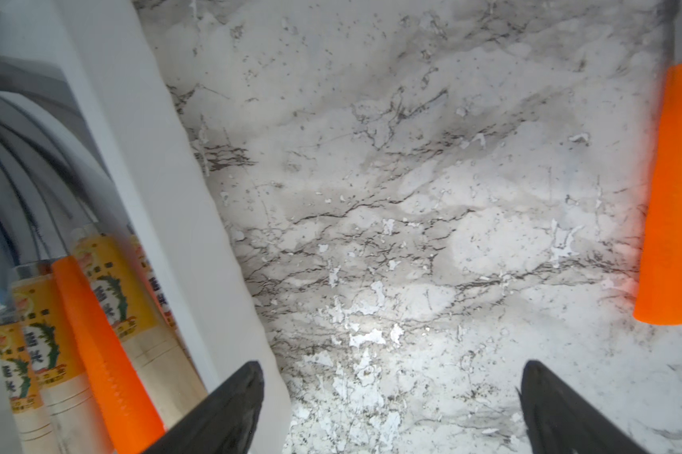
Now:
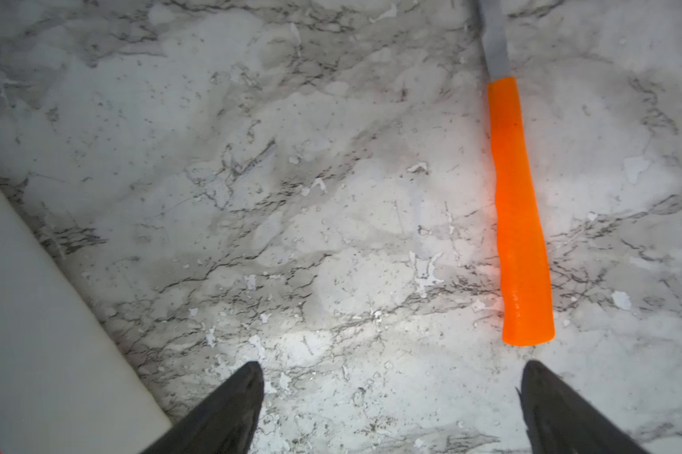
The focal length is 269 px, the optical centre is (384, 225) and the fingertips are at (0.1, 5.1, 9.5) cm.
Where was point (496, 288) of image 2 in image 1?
[629, 269]
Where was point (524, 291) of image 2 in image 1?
[666, 278]
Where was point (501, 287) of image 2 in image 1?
[639, 269]
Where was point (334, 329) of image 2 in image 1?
[459, 286]
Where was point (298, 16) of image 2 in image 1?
out of view
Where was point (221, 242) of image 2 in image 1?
[368, 182]
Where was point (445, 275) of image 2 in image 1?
[582, 248]
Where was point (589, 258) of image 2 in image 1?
out of view
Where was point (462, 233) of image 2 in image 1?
[607, 209]
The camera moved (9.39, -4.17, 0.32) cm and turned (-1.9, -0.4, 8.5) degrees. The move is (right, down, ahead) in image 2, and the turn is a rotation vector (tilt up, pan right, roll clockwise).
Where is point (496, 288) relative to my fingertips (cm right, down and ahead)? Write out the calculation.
In image 1: (629, 269)
Lens distortion: small
With the camera's turn undone = (629, 269) rotated by (1.9, 0.4, -8.5) degrees = (635, 223)
Shift in x = 635 - 496 = 139 px
Pixels from centre = 635 - 384 = 251 px
Depth = (focal length * move right - pixels from centre * move ahead) / shift = (269 * 9.39 - 251 * 0.32) / 139 = (2525.91 - 80.32) / 139 = 2445.59 / 139 = 17.6 cm
Right of the camera ~ 7.3 cm
Down from the camera ~ 3.9 cm
Offset = (right, down, depth) - fingertips = (7.3, 3.9, 17.6) - (0.1, 5.1, 9.5) = (7.2, -1.2, 8.1) cm
Would closing now pinch that exact spot? no
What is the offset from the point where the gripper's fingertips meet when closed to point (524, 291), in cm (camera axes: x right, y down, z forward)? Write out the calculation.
In image 1: (666, 278)
Lens distortion: small
With the camera's turn undone = (666, 278) rotated by (1.9, 0.4, -8.5) degrees = (673, 227)
Shift in x = 673 - 524 = 149 px
Pixels from centre = 673 - 384 = 289 px
Depth = (focal length * move right - pixels from centre * move ahead) / shift = (269 * 9.39 - 289 * 0.32) / 149 = (2525.91 - 92.48) / 149 = 2433.43 / 149 = 16.3 cm
Right of the camera ~ 8.4 cm
Down from the camera ~ 3.8 cm
Offset = (right, down, depth) - fingertips = (8.4, 3.8, 16.3) - (0.1, 5.1, 9.5) = (8.3, -1.3, 6.8) cm
Would closing now pinch that exact spot? no
